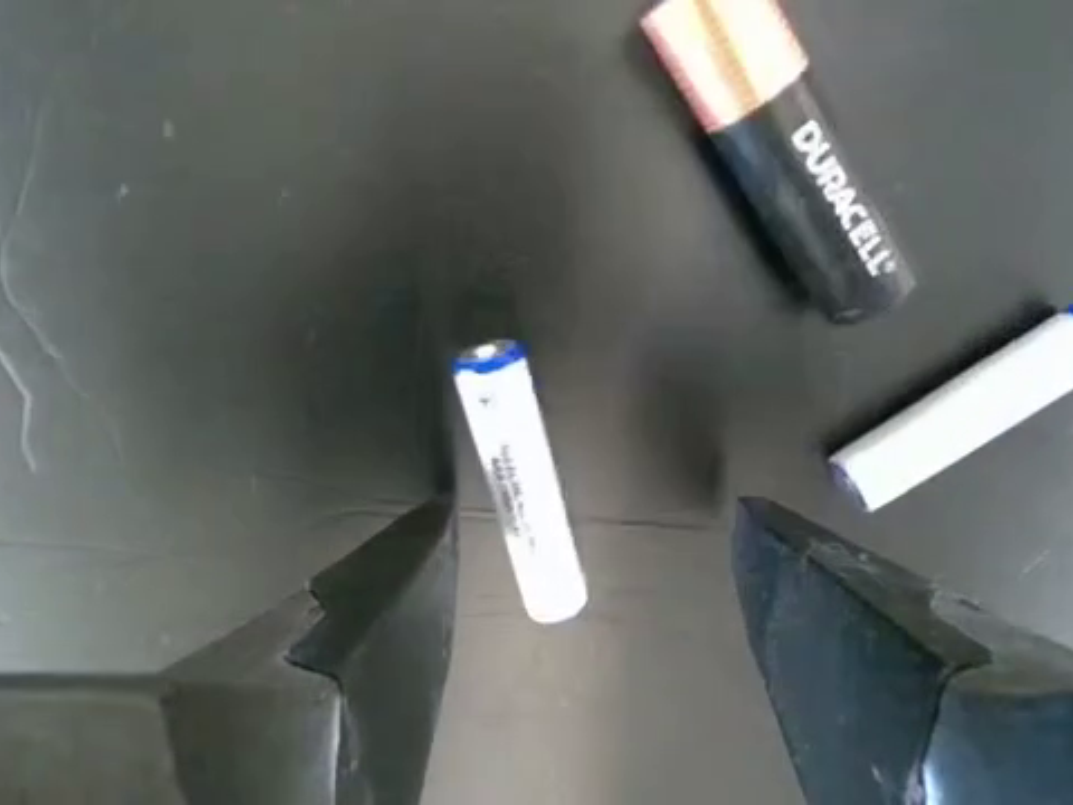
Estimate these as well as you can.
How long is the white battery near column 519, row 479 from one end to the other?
2 in

